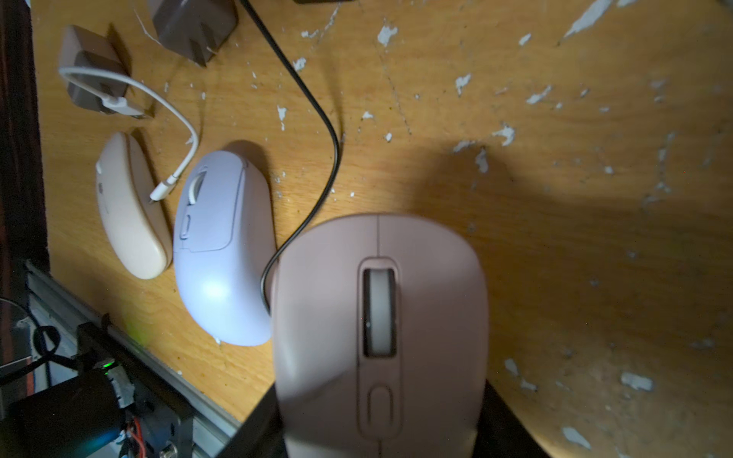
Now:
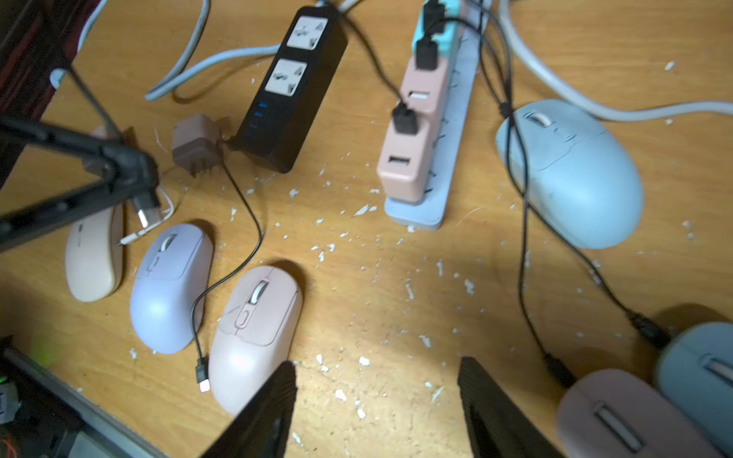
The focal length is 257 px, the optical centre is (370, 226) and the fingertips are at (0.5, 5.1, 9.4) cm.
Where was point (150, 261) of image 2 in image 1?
[182, 224]
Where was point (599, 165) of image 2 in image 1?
out of view
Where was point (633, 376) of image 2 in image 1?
out of view
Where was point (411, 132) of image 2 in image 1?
out of view
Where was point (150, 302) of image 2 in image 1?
[201, 283]
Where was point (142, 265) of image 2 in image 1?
[175, 231]
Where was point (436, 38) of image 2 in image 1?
out of view
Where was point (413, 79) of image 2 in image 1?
out of view
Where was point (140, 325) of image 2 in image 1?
[201, 318]
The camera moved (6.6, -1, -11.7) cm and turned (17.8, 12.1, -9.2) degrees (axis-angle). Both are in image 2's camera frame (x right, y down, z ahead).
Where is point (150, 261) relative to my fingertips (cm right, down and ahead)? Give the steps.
Match in image 1: (182, 224)
Lens distortion: small
Without the rotation = (182, 224) rotated by (-17.8, -12.1, 9.2) degrees = (70, 271)
Shift in x = 70 - 150 = -80 px
Pixels from centre = 70 - 370 = -300 px
Depth = (focal length * move right - pixels from centre * move ahead) / shift = (257 * 6.6 - (-300) * (-11.7)) / (-80) = (1696.2 - 3510) / (-80) = -1813.8 / (-80) = 22.7 cm
Right of the camera ≈ -19.5 cm
Down from the camera ≈ 2.9 cm
From the fingertips = (right, down, depth) - fingertips = (-19.5, 2.9, 22.7) - (0.5, 5.1, 9.4) = (-20.0, -2.2, 13.3) cm
Would the fingertips close on that exact spot? no
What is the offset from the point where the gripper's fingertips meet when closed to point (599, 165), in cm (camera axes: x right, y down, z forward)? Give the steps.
Match in image 1: out of view, so can't triangulate
Depth by eye ≈ 15.9 cm
Right of the camera ≈ 14.2 cm
Down from the camera ≈ -3.5 cm
From the fingertips = (right, down, depth) - fingertips = (14.2, -3.5, 15.9) - (0.5, 5.1, 9.4) = (13.7, -8.6, 6.5) cm
Would the fingertips close on that exact spot? no
